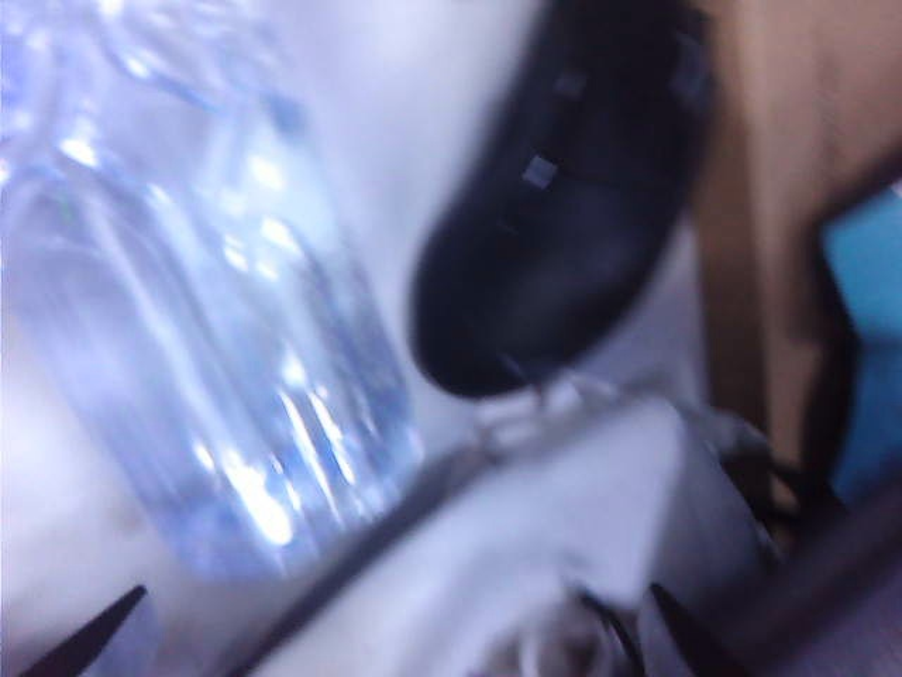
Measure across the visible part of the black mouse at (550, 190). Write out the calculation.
Physical size ≈ 5.2 cm
Edge pixels: (483, 155), (663, 248)
Size in pixels = sqrt((663 - 483)^2 + (248 - 155)^2) = 203 px
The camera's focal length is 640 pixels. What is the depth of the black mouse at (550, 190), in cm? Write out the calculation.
Distance from the camera = focal length * physical size / size in pixels = 640 * 5.2 / 203 = 16.4 cm
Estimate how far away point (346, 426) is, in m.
0.173
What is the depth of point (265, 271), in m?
0.148
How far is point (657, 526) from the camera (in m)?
0.162
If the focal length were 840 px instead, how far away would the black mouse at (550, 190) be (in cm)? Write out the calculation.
Distance from the camera = focal length * physical size / size in pixels = 840 * 5.2 / 203 = 21.5 cm
